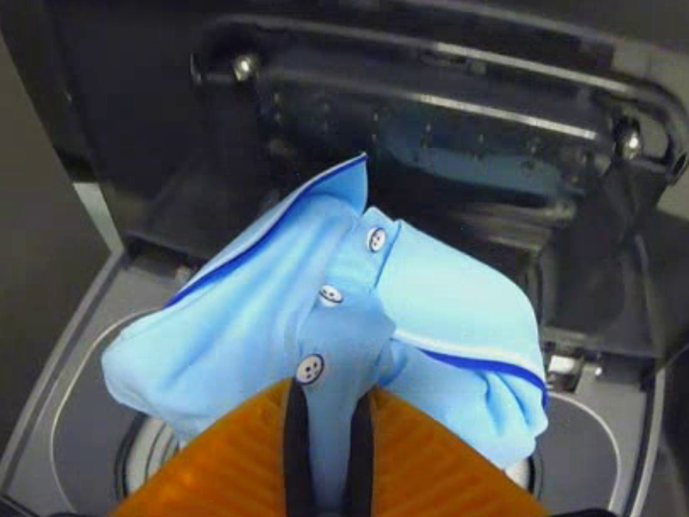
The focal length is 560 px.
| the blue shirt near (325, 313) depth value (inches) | 6.4 |
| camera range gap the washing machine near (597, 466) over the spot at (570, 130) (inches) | 4.3 |
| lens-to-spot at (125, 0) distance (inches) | 7.2 |
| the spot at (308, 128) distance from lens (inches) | 8.6 |
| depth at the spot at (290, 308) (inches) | 6.6 |
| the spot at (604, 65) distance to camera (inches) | 6.7 |
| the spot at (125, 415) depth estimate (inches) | 13.1 |
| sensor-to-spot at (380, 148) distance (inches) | 8.5 |
